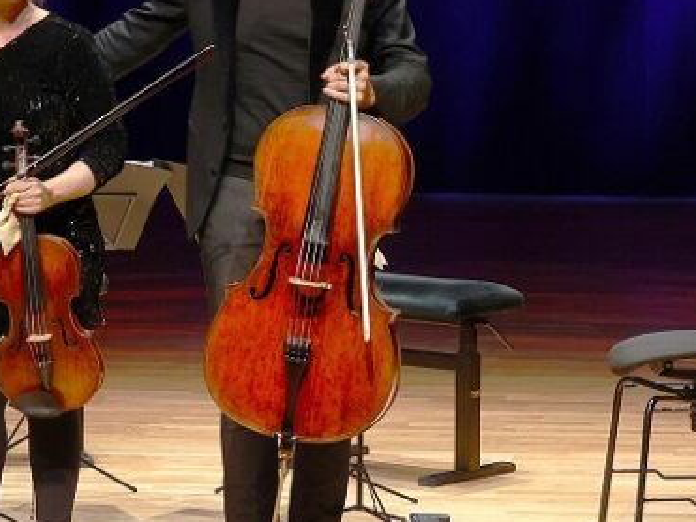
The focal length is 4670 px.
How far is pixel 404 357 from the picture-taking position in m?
11.5

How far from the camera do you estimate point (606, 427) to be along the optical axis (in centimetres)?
1224

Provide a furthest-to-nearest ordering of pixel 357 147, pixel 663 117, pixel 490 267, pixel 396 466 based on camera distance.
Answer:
1. pixel 663 117
2. pixel 490 267
3. pixel 396 466
4. pixel 357 147

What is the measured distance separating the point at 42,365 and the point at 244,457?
48 cm

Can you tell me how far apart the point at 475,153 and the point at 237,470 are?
14994 mm

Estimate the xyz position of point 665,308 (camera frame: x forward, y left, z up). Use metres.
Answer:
(16.17, -1.10, -0.17)

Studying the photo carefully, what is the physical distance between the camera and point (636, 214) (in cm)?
2188

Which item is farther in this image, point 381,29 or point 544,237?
point 544,237

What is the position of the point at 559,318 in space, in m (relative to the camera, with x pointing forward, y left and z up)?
(15.77, -0.71, -0.19)

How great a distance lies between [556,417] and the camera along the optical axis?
1252cm

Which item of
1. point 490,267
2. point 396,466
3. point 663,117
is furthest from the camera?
point 663,117

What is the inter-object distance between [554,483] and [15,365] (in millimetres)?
3076

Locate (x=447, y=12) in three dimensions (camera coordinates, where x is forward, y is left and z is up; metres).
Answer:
(22.94, -0.49, 1.22)

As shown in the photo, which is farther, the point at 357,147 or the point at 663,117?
the point at 663,117

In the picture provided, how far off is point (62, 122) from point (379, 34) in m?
0.59

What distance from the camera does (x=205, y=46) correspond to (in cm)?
834

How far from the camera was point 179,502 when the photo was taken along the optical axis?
10550 millimetres

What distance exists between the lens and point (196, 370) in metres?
13.9

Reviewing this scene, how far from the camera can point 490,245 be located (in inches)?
768

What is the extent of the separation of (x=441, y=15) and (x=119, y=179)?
1248 cm

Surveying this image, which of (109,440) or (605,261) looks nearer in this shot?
(109,440)

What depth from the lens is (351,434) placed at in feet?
25.4

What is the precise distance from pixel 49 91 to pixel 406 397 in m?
5.05
